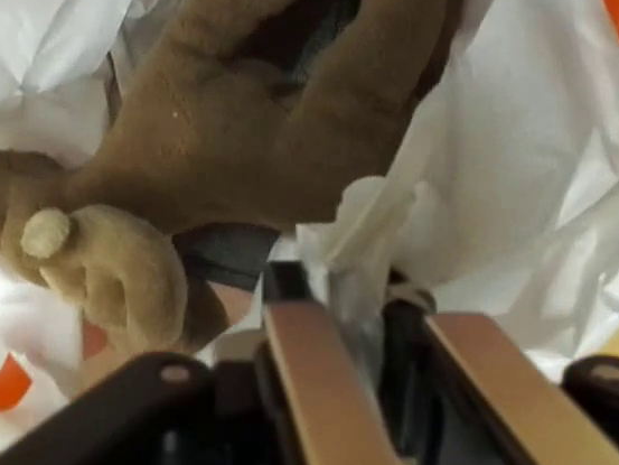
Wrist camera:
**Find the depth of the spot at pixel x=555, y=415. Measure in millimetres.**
110

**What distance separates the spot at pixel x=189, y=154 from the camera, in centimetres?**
19.7

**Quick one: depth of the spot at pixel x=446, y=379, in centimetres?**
13.4

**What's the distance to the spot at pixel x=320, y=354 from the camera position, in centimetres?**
12.1

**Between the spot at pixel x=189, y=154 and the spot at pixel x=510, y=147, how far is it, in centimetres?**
7.3

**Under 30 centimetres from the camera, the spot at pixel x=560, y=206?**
Yes

